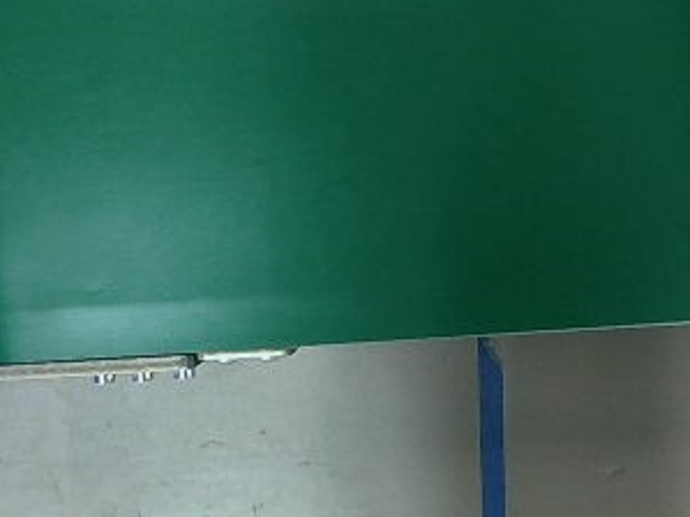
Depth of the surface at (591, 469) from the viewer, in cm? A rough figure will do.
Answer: Its depth is about 44 cm.
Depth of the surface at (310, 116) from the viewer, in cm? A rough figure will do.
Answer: Its depth is about 37 cm.
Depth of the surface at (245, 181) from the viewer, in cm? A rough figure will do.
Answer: Its depth is about 37 cm.
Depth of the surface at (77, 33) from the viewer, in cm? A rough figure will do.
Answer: Its depth is about 37 cm.
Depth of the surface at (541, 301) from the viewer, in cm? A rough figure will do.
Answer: Its depth is about 37 cm.
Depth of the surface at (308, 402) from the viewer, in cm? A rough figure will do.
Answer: Its depth is about 45 cm.
